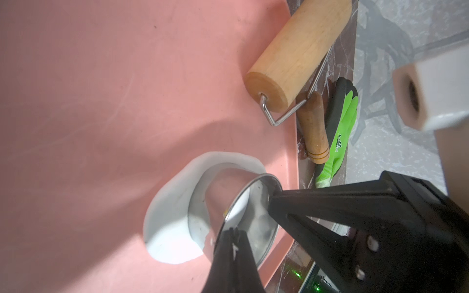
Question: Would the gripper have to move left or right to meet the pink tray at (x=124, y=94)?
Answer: My answer: left.

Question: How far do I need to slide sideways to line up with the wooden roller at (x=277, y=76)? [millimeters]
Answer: 29 mm right to line up with the wooden roller at (x=277, y=76).

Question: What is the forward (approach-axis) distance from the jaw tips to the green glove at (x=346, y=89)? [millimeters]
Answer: Approximately 234 mm.

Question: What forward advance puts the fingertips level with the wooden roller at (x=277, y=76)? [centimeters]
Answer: 5.4 cm forward.

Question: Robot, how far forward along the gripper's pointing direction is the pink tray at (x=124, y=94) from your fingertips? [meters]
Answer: 0.021 m or so.

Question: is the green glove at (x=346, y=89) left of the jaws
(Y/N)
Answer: N

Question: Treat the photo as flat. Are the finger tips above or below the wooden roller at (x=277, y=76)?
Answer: The finger tips appear below the wooden roller at (x=277, y=76) in the photo.

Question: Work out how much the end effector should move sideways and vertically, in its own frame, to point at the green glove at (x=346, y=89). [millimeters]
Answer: The in-plane displacement from the gripper axis to the green glove at (x=346, y=89) amounts to 197 mm right and 40 mm up.

